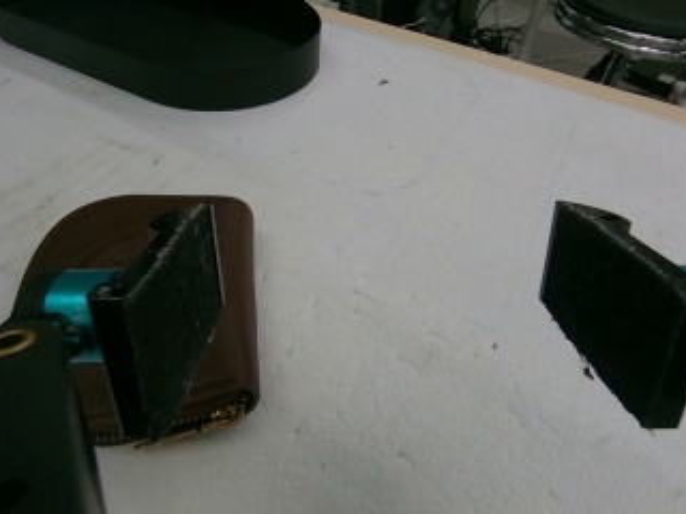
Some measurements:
depth from camera for the point at (324, 333)
[mm]

It's about 199 mm away.

closer to camera: the point at (391, 61) or the point at (489, 172)?

The point at (489, 172), it seems.

The point at (680, 103) closer than 3000 mm to the lens?

yes

i need the depth for the point at (667, 339)
[mm]

Close to 75 mm.

Range to the point at (577, 251) (mm)?

Depth: 100 mm.

